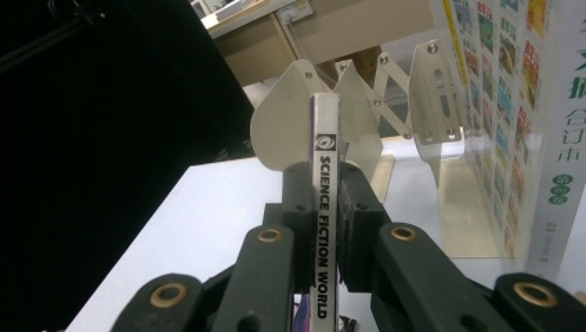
1. Distance of pixel x=195, y=62 from camera < 80 centimeters? (Y/N)
N
2. Quick one: depth of pixel x=156, y=220?
60.3 centimeters
3. the camera and pixel x=489, y=158 less than 55 centimeters apart? (Y/N)
Y
